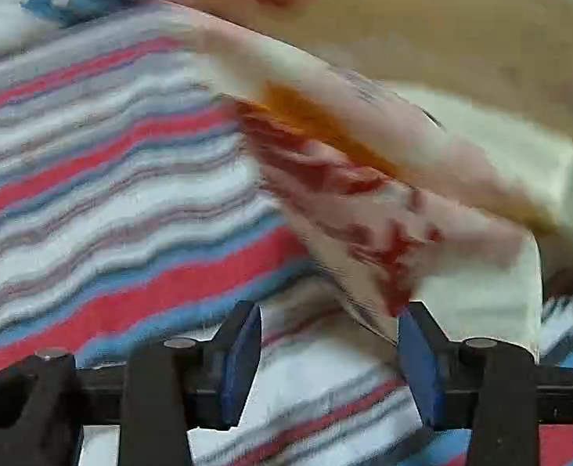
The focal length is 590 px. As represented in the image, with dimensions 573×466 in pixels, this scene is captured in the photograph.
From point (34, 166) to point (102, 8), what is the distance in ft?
1.016

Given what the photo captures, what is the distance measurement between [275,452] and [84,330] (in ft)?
0.377

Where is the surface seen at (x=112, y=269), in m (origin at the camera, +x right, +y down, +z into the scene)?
(-0.093, 0.021, 0.305)

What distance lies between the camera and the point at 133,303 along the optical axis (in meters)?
0.283

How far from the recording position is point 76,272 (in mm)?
308

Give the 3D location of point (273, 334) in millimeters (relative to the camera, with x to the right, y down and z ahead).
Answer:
(-6, 46, 262)

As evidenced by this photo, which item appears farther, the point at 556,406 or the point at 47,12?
the point at 47,12

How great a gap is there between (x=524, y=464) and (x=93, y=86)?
1.609 ft

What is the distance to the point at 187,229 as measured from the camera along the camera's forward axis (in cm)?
32.2

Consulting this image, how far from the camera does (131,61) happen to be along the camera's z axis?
1.691 ft

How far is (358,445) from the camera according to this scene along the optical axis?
0.706 ft

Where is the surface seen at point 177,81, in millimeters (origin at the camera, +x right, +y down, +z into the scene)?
(-93, -125, 475)

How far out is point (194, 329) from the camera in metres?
0.266

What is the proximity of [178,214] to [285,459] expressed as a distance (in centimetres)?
16.6

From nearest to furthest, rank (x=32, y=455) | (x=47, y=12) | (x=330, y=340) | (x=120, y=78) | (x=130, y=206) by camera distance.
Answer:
1. (x=32, y=455)
2. (x=330, y=340)
3. (x=130, y=206)
4. (x=120, y=78)
5. (x=47, y=12)

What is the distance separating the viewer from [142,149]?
15.60 inches

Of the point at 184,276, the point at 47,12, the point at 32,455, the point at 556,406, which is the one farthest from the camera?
the point at 47,12

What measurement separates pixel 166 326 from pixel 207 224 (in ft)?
0.242

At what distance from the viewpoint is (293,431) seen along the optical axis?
223 millimetres

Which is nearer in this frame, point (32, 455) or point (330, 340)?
point (32, 455)

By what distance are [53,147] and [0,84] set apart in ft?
0.528

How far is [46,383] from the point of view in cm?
8.8

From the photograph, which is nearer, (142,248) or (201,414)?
(201,414)
